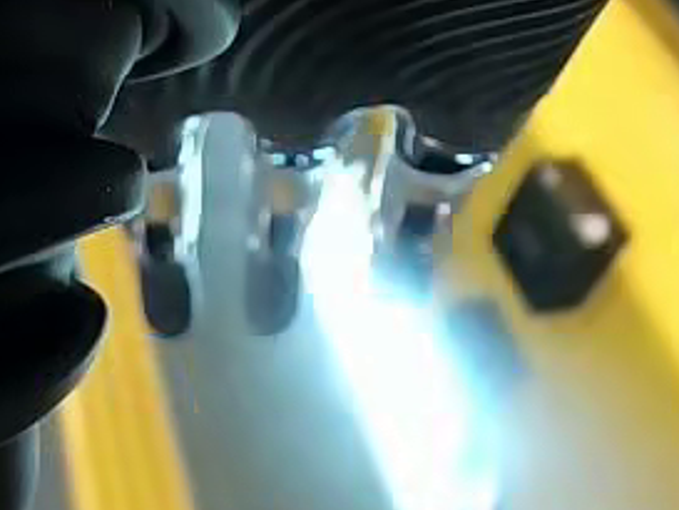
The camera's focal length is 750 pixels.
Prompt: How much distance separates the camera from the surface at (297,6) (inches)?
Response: 3.7in

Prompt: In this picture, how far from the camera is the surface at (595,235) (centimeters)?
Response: 73.0cm

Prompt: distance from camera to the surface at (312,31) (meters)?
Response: 0.099m

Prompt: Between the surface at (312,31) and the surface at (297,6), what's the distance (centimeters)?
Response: 0.5cm

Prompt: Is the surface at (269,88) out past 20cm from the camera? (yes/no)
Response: No

